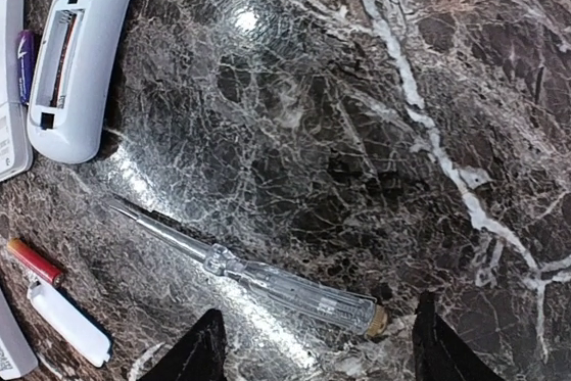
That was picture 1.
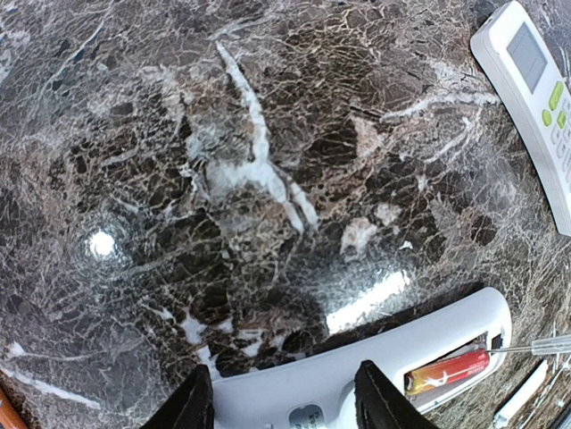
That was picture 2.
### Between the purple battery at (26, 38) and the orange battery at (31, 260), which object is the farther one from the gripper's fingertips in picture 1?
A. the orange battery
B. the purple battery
B

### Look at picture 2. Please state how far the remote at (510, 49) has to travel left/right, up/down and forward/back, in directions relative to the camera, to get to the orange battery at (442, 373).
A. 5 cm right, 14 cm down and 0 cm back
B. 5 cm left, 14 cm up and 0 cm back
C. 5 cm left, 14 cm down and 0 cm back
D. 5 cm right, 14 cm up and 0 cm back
C

